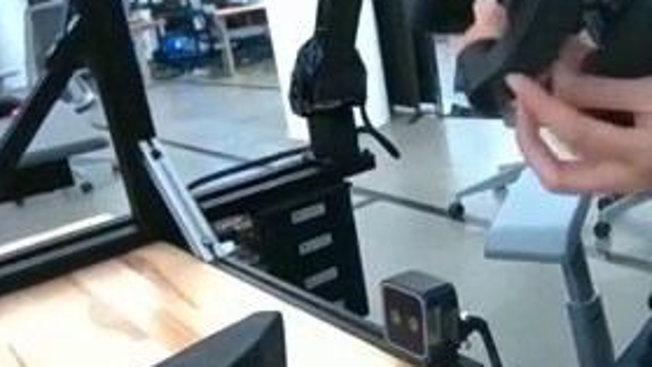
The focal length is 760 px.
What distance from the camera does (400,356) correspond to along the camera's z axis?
49.3 cm

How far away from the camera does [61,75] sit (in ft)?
2.471

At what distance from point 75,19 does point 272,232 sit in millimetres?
299

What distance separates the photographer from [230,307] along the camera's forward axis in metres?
0.630

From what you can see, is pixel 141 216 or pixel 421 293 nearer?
pixel 421 293

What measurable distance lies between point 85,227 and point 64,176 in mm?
277

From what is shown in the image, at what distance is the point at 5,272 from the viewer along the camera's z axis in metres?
0.758

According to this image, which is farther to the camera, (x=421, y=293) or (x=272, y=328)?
(x=421, y=293)

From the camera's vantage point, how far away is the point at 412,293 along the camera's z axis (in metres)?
0.460

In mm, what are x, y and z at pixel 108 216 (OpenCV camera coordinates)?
(-232, 37, 865)

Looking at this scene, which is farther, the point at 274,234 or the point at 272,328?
the point at 274,234

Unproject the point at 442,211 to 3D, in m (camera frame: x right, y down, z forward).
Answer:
(0.499, 0.119, 3.161)

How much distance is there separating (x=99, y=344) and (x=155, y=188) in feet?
0.726

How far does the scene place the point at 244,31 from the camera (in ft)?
15.832

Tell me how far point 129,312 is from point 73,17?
11.47 inches

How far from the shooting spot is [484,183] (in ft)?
10.570

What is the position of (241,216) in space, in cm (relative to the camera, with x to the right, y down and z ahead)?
(-9.1, 3.7, 87.3)

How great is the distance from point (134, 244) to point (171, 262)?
0.079 metres

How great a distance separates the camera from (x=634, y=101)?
373 mm

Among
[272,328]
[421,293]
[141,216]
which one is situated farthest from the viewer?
[141,216]

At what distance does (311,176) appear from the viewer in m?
0.907

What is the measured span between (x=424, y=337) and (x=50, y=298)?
0.401 meters

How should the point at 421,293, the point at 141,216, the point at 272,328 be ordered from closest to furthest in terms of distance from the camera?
the point at 272,328 < the point at 421,293 < the point at 141,216
